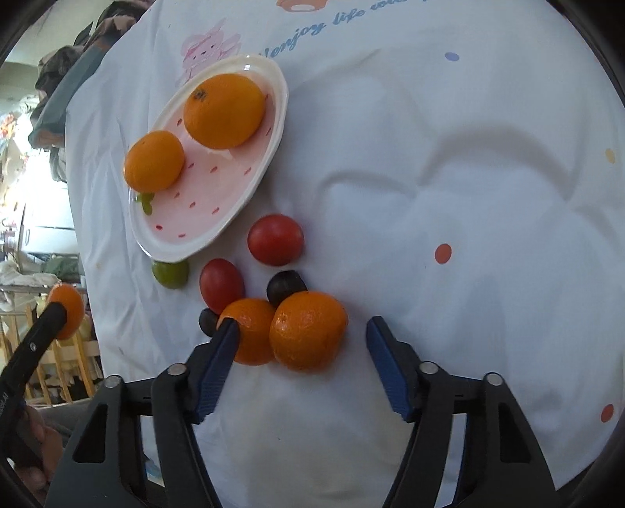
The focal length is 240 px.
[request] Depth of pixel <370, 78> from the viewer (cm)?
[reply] around 11.9 cm
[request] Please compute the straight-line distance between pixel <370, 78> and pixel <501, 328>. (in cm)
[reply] around 16.3 cm
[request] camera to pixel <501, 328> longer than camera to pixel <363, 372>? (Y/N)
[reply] N
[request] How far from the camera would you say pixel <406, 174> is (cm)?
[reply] around 11.5 cm
